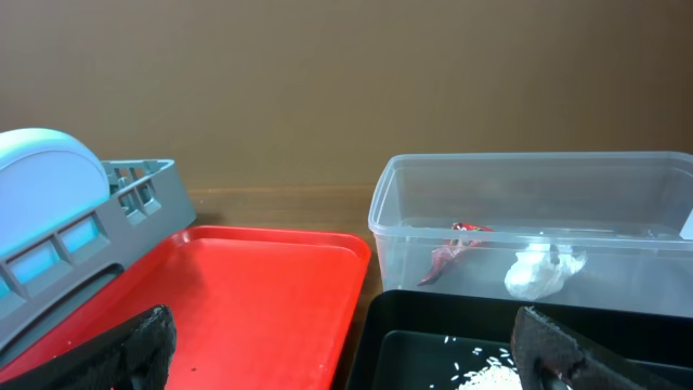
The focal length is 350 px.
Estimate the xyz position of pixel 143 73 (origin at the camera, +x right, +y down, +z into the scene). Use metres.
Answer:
(-0.355, -0.215, 0.619)

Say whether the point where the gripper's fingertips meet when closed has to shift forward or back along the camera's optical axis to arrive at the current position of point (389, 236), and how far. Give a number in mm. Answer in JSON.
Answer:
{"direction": "forward", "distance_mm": 198}

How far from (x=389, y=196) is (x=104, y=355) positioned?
0.324 meters

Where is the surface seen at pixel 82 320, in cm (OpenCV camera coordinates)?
(-27.8, 13.5, 37.2)

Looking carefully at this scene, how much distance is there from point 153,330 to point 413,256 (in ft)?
0.796

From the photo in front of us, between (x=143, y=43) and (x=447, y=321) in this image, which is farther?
(x=143, y=43)

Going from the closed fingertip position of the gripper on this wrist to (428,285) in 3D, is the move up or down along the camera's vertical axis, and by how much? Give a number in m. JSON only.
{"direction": "down", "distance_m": 0.049}

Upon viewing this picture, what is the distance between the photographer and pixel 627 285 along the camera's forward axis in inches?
10.65

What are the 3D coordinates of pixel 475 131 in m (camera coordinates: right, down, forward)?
(0.214, -0.101, 0.565)

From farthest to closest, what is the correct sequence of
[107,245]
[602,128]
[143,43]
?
[143,43] > [602,128] > [107,245]

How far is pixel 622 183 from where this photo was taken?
383 mm

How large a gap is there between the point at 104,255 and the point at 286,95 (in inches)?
13.87

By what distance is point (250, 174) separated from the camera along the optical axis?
2.209 ft

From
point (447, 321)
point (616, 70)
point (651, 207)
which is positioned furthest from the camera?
point (616, 70)

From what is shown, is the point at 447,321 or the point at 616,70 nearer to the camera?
the point at 447,321

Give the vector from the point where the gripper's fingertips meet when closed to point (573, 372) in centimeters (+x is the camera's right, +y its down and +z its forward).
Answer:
(4.7, 0.1, -2.4)

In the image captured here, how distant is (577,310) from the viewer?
271 millimetres

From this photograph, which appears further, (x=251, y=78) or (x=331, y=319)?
(x=251, y=78)

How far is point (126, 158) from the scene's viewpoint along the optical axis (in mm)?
709

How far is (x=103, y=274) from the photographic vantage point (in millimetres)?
420

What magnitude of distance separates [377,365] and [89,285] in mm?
341

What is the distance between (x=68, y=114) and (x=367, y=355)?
750 millimetres

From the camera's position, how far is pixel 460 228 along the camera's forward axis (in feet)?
1.446

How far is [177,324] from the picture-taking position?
14.17 inches

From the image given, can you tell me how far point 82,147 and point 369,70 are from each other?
0.396 m

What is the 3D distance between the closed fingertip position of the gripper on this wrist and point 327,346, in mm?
245

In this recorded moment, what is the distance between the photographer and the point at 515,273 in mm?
288
